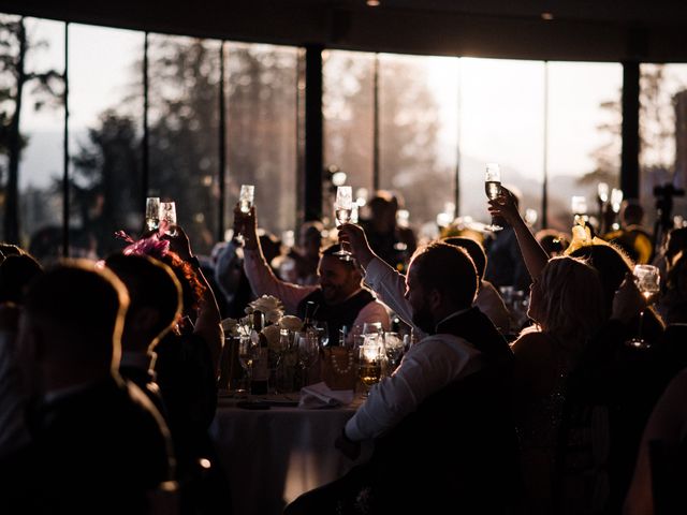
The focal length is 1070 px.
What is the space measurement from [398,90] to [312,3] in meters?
2.25

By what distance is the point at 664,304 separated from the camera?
5.62m

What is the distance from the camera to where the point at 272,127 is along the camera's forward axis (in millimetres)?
14484

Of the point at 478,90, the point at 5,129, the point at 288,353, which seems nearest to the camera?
the point at 288,353

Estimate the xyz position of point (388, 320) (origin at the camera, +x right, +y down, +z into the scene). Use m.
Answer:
(0.24, 0.35, 5.87)

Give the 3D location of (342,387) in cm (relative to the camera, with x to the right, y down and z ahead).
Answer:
(0, 59, 485)

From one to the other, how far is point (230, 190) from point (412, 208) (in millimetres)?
2671

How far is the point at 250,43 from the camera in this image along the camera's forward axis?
1361cm

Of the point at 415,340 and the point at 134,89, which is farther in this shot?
the point at 134,89

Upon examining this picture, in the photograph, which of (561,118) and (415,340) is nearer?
(415,340)

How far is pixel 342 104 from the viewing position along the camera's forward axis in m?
14.0

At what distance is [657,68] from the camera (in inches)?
579

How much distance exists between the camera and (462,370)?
359 cm

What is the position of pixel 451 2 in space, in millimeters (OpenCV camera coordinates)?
(1226, -2898, 12141)

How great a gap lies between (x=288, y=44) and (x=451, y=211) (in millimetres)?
3256

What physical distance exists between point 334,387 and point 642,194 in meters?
11.0

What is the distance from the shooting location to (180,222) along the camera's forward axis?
13812mm

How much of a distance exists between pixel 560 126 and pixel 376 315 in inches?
379

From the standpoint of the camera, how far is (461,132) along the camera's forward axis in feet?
47.7

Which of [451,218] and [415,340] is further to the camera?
[451,218]

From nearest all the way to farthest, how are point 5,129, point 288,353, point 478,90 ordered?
point 288,353 < point 5,129 < point 478,90

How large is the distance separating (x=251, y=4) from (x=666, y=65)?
5994 millimetres

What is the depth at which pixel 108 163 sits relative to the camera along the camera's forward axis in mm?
13359
